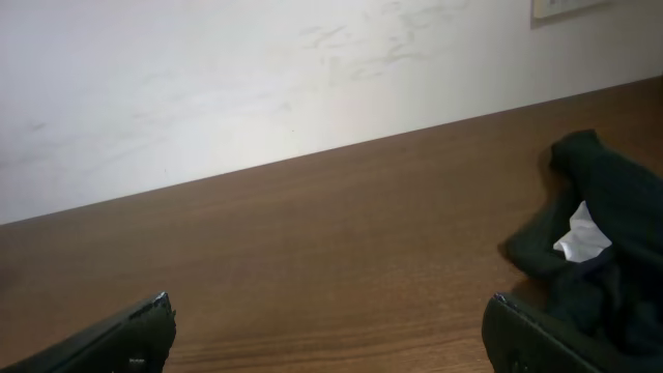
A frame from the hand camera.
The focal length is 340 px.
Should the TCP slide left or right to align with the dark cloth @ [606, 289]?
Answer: Right.
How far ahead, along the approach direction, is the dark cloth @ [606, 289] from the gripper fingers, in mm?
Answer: 119 mm.
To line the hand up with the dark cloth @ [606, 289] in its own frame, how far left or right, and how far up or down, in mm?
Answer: Right by 202 mm and down by 99 mm.
